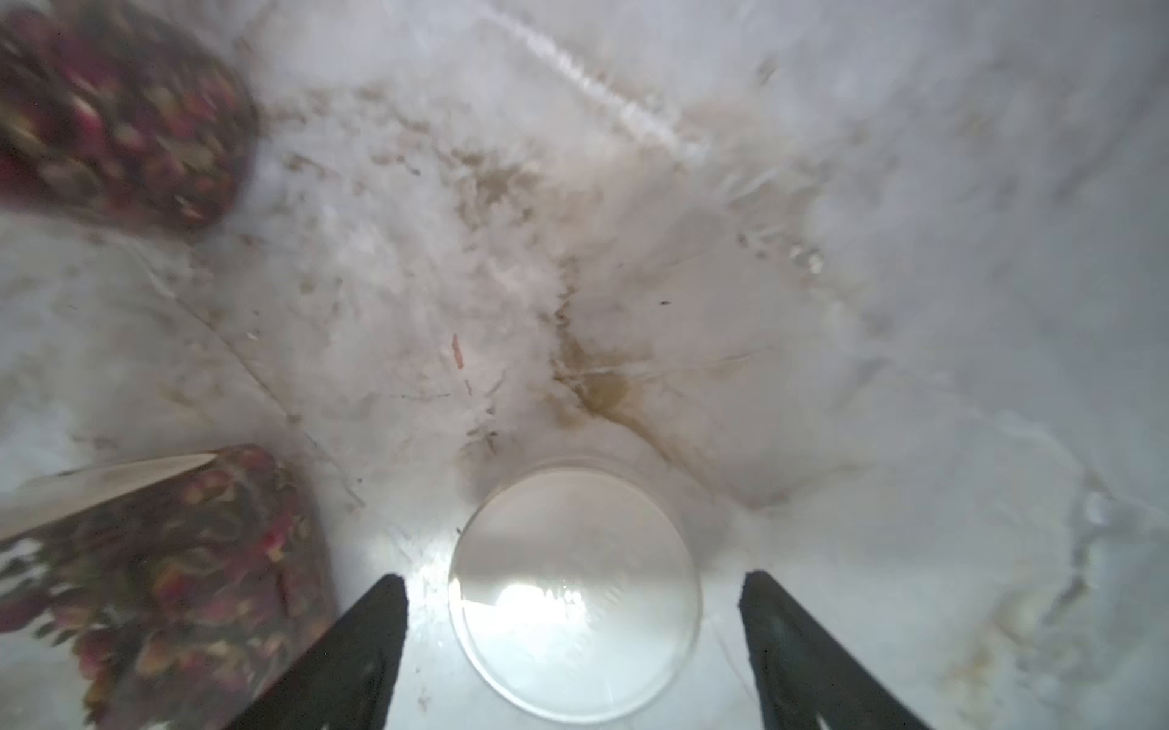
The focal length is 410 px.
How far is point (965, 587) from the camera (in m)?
0.11
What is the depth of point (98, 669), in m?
0.08
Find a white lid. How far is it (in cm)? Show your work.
Location: (574, 576)
Edge pixels: (484, 505), (665, 686)
Size in pixels = sqrt((665 - 484)**2 + (686 - 505)**2) = 256 px
Real size ~ 6.2 cm
Depth = focal length * real size / size in pixels = 410 * 6.2 / 256 = 9.9 cm
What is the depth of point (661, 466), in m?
0.11
